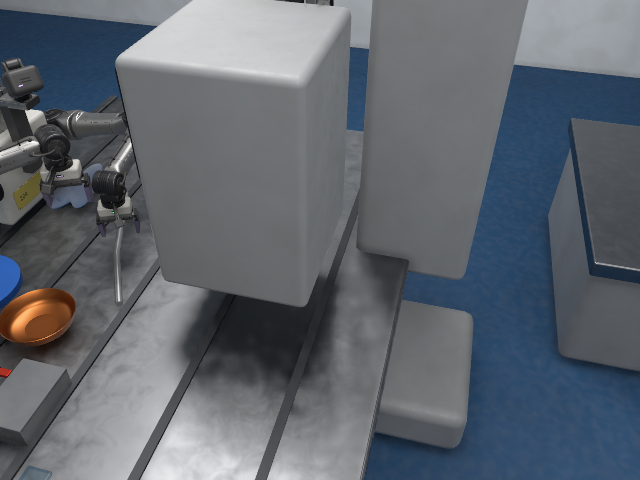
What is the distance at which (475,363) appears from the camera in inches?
102.24

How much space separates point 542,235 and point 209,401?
2459 millimetres

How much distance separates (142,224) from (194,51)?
3.074ft

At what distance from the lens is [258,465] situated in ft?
4.288

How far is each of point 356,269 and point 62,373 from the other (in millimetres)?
874

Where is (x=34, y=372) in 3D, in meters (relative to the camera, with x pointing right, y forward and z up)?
(-0.695, 1.412, -0.323)

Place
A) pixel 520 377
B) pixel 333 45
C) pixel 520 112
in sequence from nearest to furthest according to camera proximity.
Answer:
1. pixel 333 45
2. pixel 520 377
3. pixel 520 112

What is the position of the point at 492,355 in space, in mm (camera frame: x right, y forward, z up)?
(784, 2633, -525)

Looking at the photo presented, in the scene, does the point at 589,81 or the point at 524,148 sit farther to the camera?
the point at 589,81

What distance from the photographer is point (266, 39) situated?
4.015 ft

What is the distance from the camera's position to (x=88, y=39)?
550.3 cm

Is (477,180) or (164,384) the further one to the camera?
(477,180)

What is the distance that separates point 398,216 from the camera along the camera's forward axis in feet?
5.758

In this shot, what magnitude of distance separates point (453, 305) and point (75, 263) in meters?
1.792

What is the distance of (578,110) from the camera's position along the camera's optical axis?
449.2 centimetres

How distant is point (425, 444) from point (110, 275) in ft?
4.483

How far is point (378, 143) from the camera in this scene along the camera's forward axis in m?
1.616

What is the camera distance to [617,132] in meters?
2.969

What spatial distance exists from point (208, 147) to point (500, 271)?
222.6 cm

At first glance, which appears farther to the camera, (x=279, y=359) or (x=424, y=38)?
(x=279, y=359)

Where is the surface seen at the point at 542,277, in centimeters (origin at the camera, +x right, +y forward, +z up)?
(116.5, 303.4, -19.6)

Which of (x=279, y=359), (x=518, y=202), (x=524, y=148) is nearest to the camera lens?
(x=279, y=359)

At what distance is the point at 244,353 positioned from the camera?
155.2 cm
